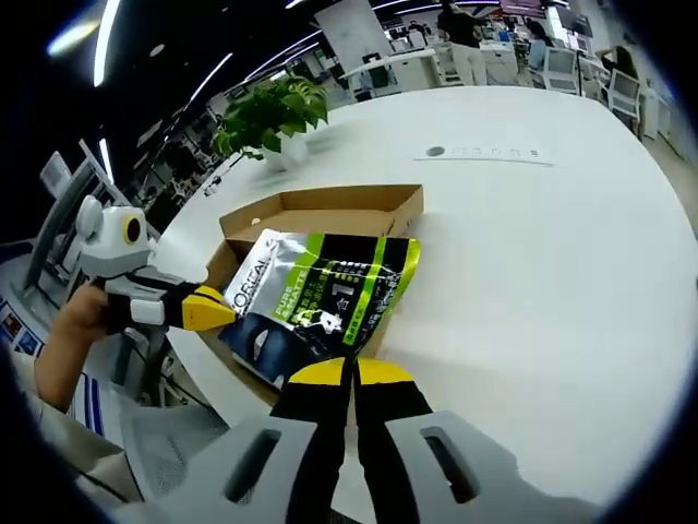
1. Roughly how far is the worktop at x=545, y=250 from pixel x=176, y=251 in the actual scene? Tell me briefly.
About 114.8 centimetres, straight-line.
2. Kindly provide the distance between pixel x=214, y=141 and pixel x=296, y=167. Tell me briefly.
The distance is about 28.3 centimetres.
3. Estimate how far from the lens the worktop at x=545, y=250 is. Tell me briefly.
Close to 21.0 centimetres.
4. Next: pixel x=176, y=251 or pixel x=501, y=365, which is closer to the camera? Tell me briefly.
Pixel x=501, y=365 is closer.
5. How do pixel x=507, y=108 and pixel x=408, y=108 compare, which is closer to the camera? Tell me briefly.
I'd say pixel x=507, y=108.
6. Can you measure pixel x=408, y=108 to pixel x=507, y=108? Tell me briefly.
Just about 33.3 centimetres.
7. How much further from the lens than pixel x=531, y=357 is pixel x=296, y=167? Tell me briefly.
Roughly 50.3 centimetres.
